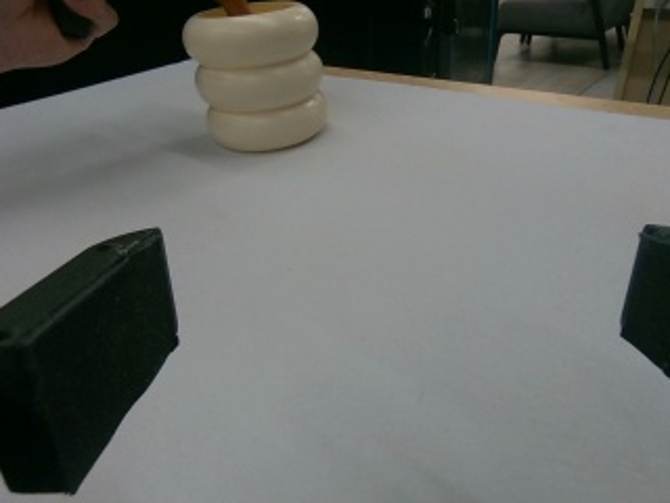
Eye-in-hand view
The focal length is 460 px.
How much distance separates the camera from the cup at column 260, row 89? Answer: Looks like 0.341 m.
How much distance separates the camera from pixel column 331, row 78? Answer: Looks like 0.551 m.
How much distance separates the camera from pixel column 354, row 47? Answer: Looks like 1.434 m.
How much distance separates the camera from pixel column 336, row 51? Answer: Looks like 1.406 m.
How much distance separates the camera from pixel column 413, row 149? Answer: Looks like 0.348 m.
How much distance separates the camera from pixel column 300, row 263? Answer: Looks like 0.243 m.
